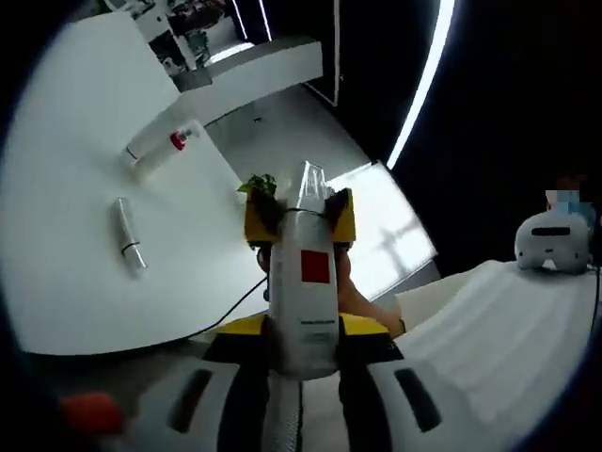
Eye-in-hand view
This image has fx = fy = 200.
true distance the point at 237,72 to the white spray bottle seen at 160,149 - 271 cm
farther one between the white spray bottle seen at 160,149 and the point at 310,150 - the point at 310,150
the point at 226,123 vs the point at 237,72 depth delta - 113 cm
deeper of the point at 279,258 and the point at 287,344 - the point at 279,258
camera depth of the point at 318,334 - 8 cm
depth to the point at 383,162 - 293 cm
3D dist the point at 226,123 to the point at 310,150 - 172 cm
